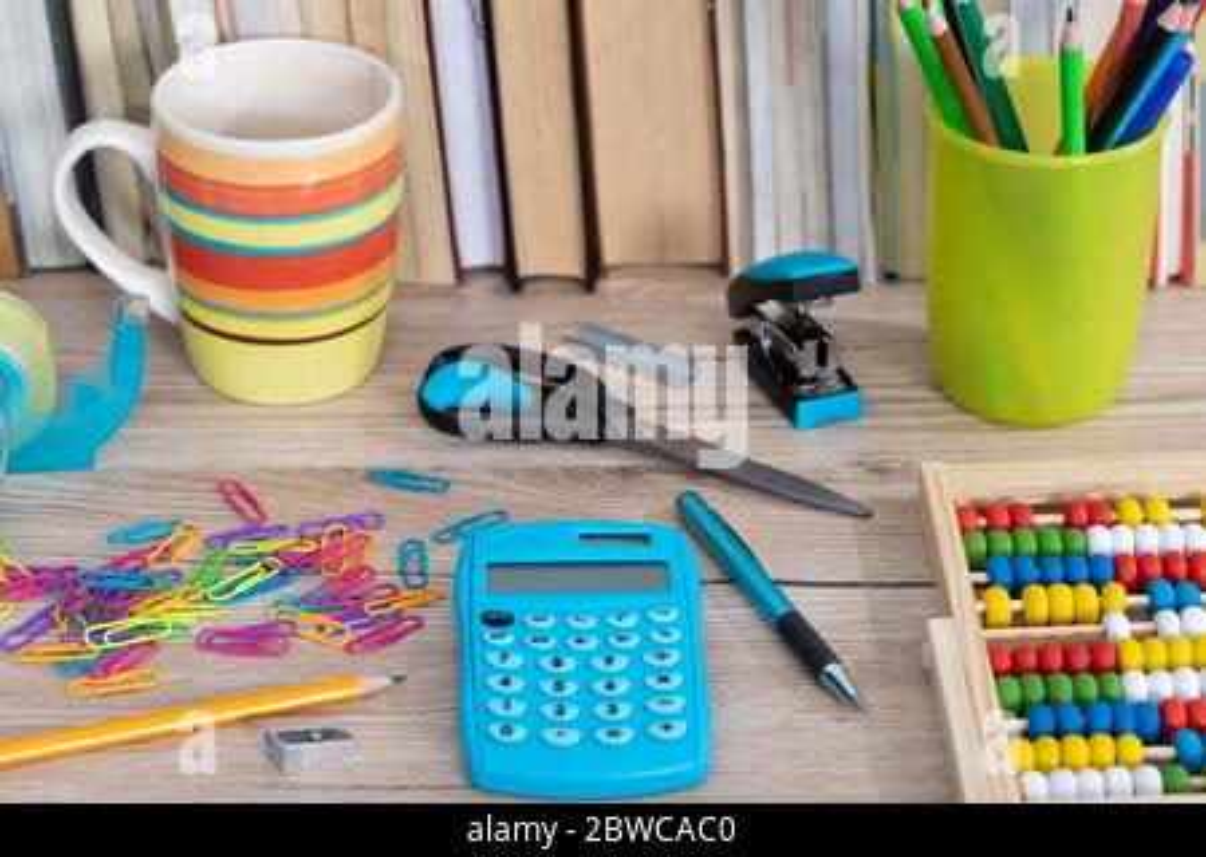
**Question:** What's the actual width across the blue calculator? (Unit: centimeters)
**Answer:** 7.0

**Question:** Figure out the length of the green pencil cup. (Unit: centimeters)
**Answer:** 11.4

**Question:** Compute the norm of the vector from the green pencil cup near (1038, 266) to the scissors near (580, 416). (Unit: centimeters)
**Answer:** 15.4

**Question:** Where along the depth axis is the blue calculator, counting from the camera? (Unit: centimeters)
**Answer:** 94.3

